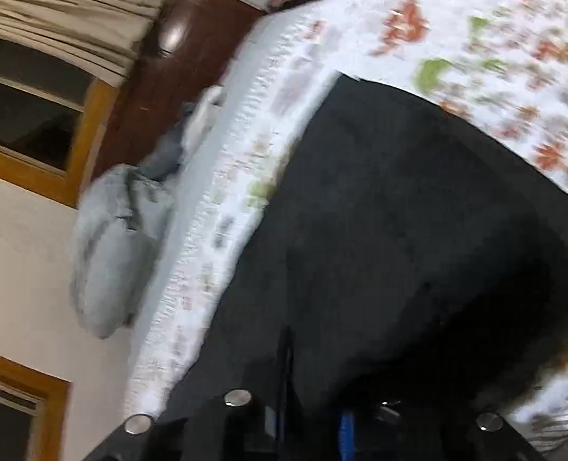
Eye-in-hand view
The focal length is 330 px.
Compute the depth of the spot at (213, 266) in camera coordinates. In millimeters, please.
525
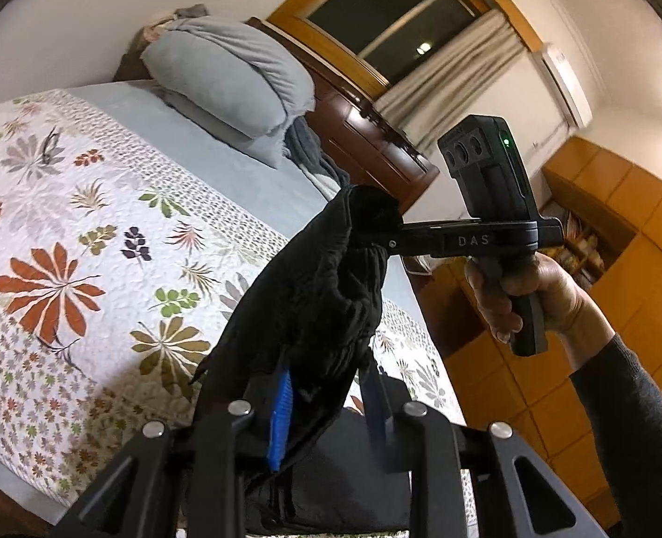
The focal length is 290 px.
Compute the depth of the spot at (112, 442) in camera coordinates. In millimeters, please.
200
